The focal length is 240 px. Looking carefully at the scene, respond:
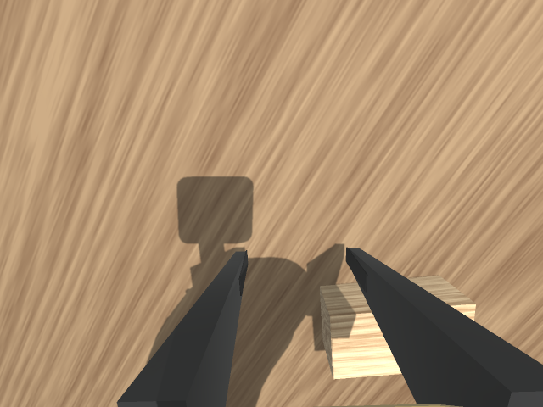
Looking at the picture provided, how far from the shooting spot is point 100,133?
0.133 m

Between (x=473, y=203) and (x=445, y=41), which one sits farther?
(x=473, y=203)

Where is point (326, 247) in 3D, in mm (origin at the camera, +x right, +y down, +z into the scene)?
(34, 27, 149)

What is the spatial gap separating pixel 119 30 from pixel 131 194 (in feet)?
0.282

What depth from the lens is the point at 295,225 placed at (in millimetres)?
146

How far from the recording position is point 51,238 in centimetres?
14.8

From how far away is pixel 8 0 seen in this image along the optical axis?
0.118 metres

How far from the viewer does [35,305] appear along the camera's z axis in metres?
0.159

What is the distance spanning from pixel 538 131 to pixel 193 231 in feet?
0.678

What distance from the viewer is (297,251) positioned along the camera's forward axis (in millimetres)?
150

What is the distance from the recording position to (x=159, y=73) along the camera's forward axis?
0.126 m

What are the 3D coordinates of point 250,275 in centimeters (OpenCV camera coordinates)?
(-1.3, 4.7, 15.4)

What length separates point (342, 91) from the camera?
128 mm

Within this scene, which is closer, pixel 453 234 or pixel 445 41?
pixel 445 41

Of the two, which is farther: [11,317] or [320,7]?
[11,317]

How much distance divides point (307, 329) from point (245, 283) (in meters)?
0.055

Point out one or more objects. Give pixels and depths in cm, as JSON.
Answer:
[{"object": "block", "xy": [361, 331], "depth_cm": 12.9}]

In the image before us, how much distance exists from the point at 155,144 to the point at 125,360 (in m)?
0.155
